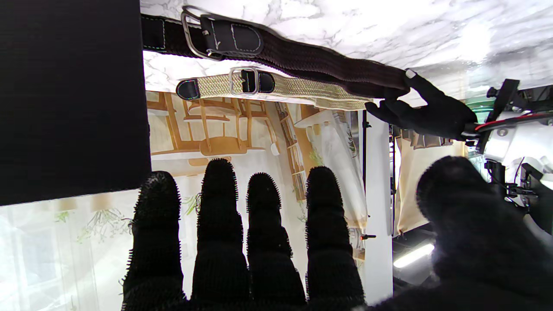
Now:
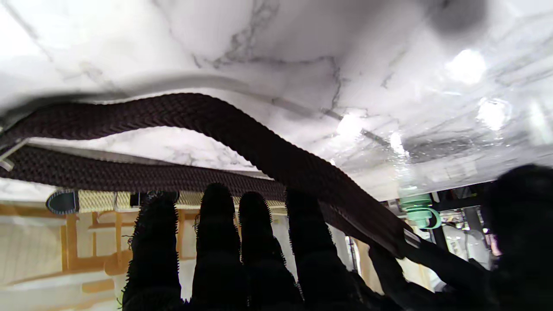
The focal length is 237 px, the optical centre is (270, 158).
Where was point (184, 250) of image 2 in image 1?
[253, 143]
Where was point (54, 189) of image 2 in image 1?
[178, 80]
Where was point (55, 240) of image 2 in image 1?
[164, 126]
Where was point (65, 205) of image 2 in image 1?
[190, 93]
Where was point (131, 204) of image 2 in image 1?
[243, 91]
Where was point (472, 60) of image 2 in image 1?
out of view
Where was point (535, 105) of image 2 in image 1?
out of view
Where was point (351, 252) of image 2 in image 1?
[392, 157]
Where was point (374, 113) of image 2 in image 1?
out of view
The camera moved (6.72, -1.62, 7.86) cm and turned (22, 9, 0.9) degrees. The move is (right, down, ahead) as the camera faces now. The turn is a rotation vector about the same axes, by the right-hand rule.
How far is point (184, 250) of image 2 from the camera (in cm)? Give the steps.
Match in image 1: (253, 143)
Lens distortion: small
Corrected for the turn = (253, 143) rotated by (-22, -9, -0.9) degrees = (213, 238)
Shift in x = 213 − 184 = 29 px
Pixels from centre = 213 − 270 = -57 px
Depth = (focal length × move right − pixels from centre × move ahead) ÷ shift = (237 × 6.72 − (-57) × 7.86) ÷ 29 = (1592.64 − (-448.02)) ÷ 29 = 2040.66 ÷ 29 = 70.4 cm
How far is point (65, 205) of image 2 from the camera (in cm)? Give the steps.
Match in image 1: (190, 93)
Lens distortion: small
Corrected for the turn = (190, 93) rotated by (-22, -9, -0.9) degrees = (148, 186)
Shift in x = 148 − 65 = 83 px
Pixels from centre = 148 − 270 = -122 px
Depth = (focal length × move right − pixels from centre × move ahead) ÷ shift = (237 × 6.72 − (-122) × 7.86) ÷ 83 = (1592.64 − (-958.92)) ÷ 83 = 2551.56 ÷ 83 = 30.7 cm
